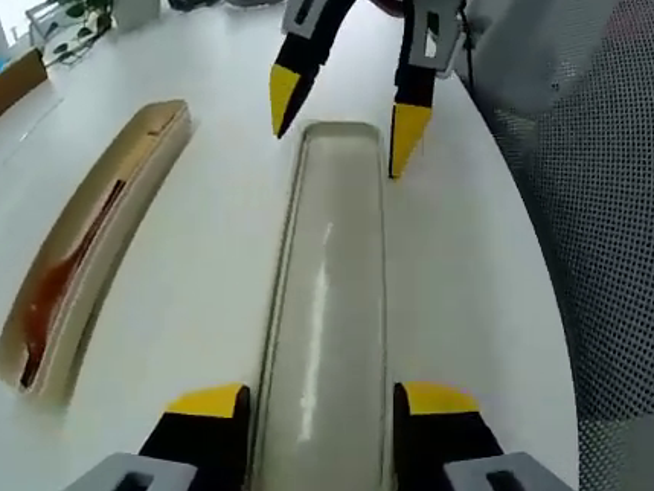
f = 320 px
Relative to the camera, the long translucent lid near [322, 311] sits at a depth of 14.3 cm.
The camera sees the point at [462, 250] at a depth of 16.3 cm.
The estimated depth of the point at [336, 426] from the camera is 11.0 cm.
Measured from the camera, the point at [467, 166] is 20.3 cm away.
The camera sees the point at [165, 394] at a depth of 12.1 cm.
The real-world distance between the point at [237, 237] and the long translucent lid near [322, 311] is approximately 6.5 cm.
